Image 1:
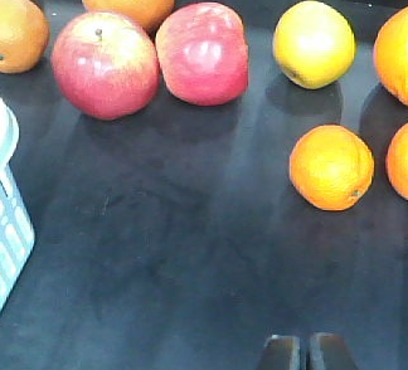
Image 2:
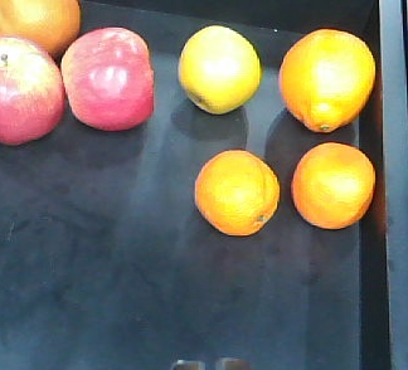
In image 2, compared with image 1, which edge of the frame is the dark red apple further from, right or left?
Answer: Right
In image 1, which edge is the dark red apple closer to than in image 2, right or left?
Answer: Right
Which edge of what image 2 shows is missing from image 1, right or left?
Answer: Right
